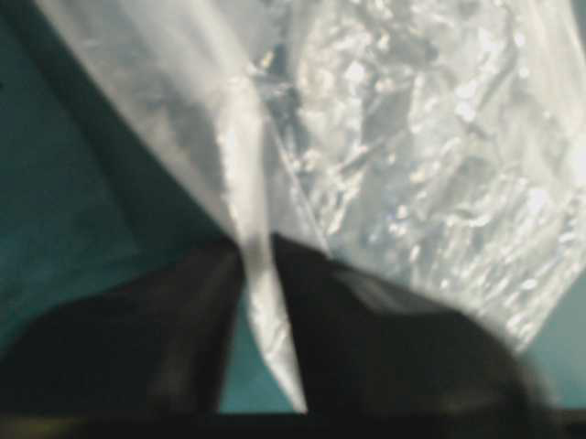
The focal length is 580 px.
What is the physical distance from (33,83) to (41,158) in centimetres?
2.2

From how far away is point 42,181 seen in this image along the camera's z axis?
0.13 m

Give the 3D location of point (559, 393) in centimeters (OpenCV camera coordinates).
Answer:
(13.5, 8.7, 28.1)

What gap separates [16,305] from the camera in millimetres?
138

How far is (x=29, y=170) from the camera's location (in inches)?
4.93

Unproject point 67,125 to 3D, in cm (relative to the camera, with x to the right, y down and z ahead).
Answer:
(-5.5, -2.3, 14.9)

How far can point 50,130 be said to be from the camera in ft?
0.42

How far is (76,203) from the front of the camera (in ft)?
0.43

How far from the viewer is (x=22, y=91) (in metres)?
0.12

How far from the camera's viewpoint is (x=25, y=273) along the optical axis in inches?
5.04

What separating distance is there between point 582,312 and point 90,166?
0.809 feet

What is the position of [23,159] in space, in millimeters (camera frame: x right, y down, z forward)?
(-55, -12, 124)

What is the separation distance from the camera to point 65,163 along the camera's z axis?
132 millimetres

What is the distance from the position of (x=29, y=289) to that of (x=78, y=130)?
0.144 feet

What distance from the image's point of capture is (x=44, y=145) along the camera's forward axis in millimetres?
126
